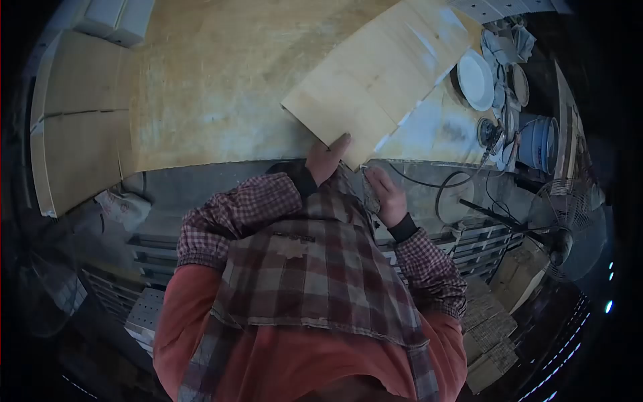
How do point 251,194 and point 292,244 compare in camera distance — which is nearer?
point 292,244

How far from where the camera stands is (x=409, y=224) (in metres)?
0.364

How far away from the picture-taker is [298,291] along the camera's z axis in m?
0.180

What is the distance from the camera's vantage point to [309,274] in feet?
0.667

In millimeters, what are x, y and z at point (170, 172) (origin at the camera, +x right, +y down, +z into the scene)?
(-908, -132, 1070)

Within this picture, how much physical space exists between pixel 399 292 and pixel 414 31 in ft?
1.562

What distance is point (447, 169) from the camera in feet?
4.057

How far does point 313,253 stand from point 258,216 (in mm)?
110

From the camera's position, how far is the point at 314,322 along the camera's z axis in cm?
15.3

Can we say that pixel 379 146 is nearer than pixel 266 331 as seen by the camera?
No

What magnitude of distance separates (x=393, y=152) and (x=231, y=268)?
1.553 ft

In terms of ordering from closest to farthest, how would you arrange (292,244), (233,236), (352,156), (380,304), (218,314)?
(218,314) → (380,304) → (292,244) → (233,236) → (352,156)

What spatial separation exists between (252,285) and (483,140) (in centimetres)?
76.4

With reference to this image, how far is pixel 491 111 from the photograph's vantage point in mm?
497

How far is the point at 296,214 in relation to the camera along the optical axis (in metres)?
0.362

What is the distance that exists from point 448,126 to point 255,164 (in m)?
0.952

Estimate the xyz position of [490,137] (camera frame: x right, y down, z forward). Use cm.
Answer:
(58.5, -18.7, 47.4)

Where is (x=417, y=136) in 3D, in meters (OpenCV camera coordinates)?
(0.285, -0.159, 0.501)

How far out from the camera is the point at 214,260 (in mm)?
244

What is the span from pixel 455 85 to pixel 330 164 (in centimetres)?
51.8

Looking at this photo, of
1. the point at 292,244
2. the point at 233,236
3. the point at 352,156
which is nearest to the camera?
the point at 292,244

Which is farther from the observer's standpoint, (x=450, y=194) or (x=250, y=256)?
(x=450, y=194)

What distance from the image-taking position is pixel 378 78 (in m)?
0.325
